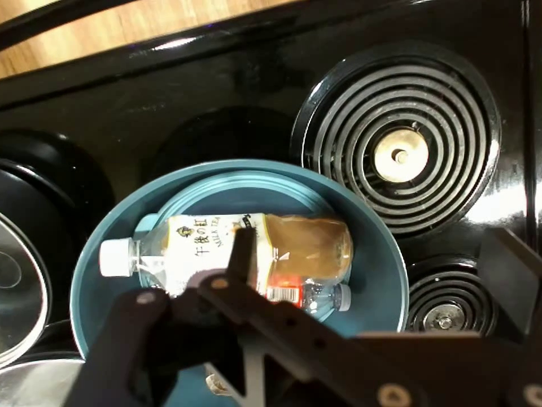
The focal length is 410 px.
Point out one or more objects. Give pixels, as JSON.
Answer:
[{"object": "clear bottle", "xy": [320, 297]}]

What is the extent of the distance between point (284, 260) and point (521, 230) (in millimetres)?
320

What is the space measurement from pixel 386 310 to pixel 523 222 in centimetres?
22.7

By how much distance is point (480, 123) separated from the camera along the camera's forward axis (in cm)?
43.4

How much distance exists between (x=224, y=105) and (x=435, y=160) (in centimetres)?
23.5

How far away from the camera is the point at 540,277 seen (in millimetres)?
121

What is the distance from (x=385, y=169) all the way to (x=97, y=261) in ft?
0.982

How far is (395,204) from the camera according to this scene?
46.5cm

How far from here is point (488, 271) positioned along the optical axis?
150 millimetres

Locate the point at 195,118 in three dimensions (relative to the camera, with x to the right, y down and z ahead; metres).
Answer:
(-0.076, -0.087, 0.427)

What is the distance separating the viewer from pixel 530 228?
0.486m

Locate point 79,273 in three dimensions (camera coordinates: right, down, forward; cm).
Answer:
(-15.6, 5.7, 34.9)

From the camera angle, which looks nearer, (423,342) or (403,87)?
(423,342)

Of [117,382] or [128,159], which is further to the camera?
[128,159]

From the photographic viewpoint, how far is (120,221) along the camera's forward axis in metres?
0.359

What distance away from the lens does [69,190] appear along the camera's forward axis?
17.65 inches

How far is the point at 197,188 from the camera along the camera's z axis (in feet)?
1.310

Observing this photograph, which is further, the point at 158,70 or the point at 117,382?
the point at 158,70
